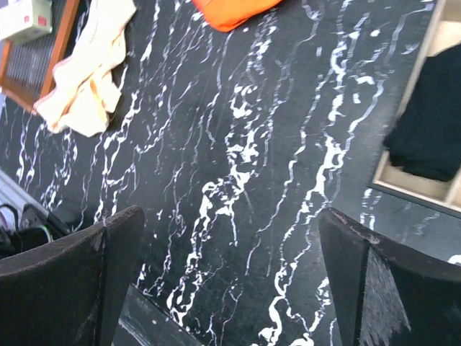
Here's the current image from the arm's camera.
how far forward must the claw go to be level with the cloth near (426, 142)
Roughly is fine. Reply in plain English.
That'd be 92 mm.
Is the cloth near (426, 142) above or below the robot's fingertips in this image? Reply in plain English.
The cloth near (426, 142) appears above the robot's fingertips in the image.
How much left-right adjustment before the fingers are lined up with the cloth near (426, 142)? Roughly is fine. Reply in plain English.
About 150 mm right, I think.
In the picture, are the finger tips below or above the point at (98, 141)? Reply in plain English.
The finger tips appear below the point at (98, 141) in the picture.
